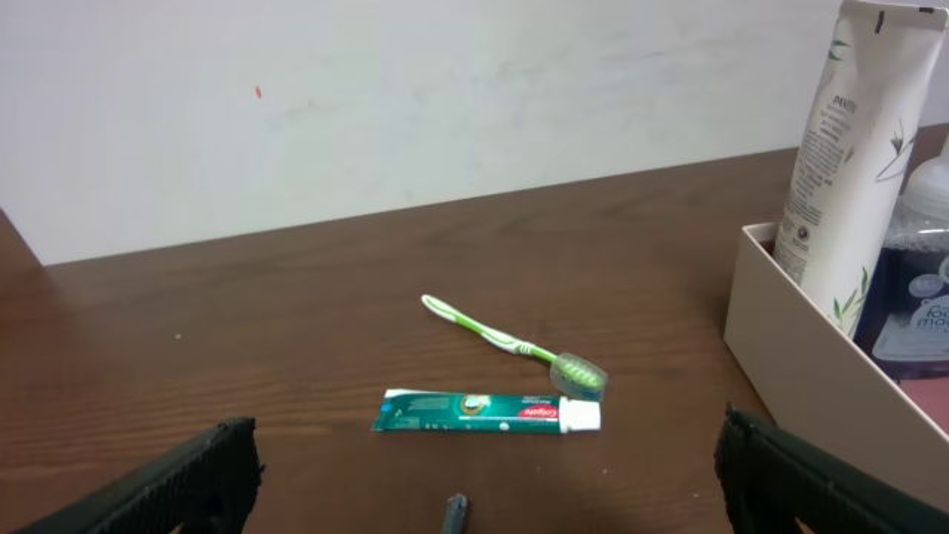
What's the straight-line gap from fingertip to the toothbrush near (510, 344)? Tell me briefly.
Around 265 mm, I'd say.
